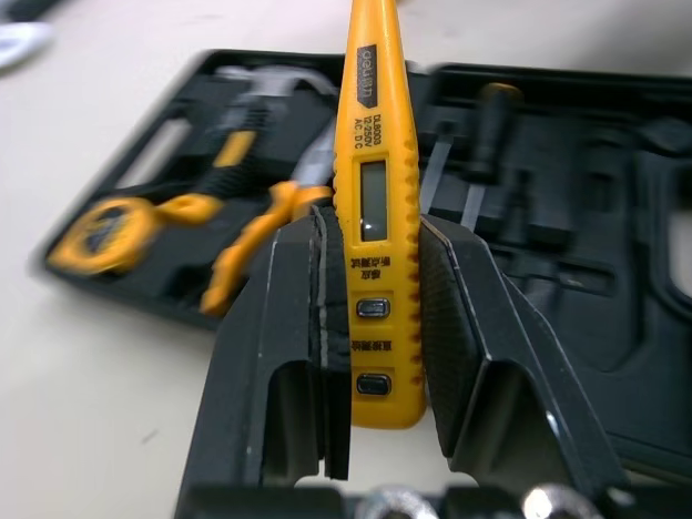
the spot at (600, 232) vs the spot at (296, 359) nearer ... The spot at (296, 359).
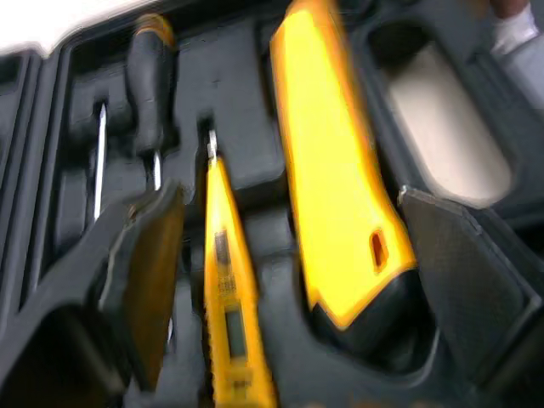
the spot at (454, 37) vs the spot at (305, 337) nearer ... The spot at (305, 337).
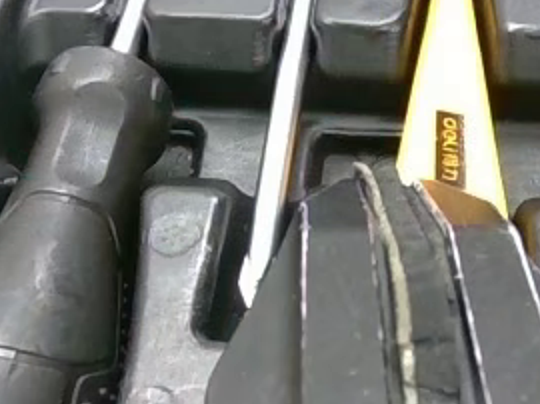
the spot at (487, 345) vs the spot at (415, 153) nearer ... The spot at (487, 345).
